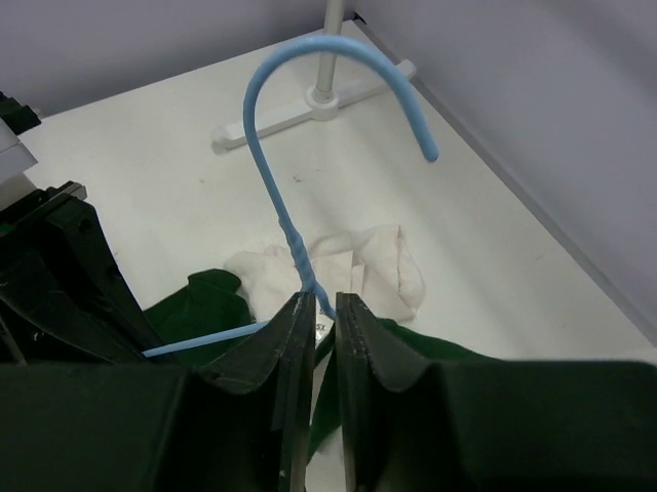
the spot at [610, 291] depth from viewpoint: 573 mm
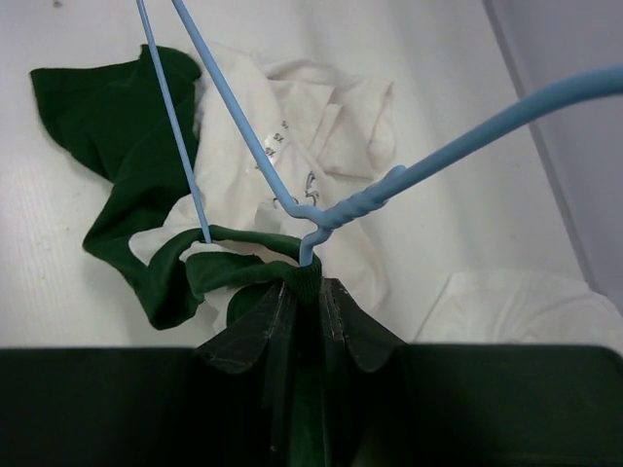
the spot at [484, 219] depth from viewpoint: 494 mm
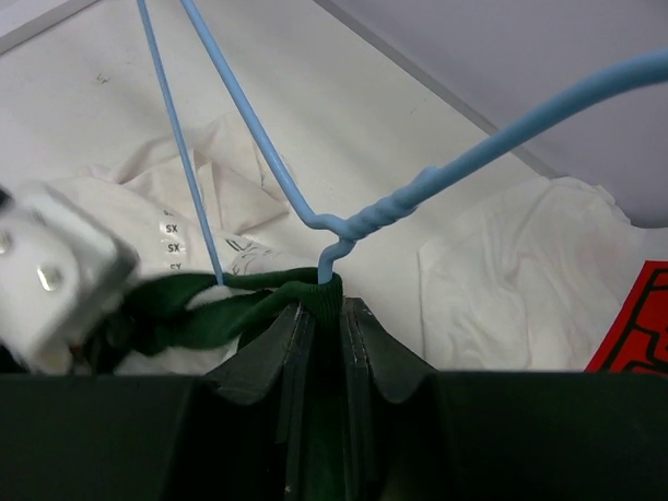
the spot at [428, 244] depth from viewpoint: 484 mm
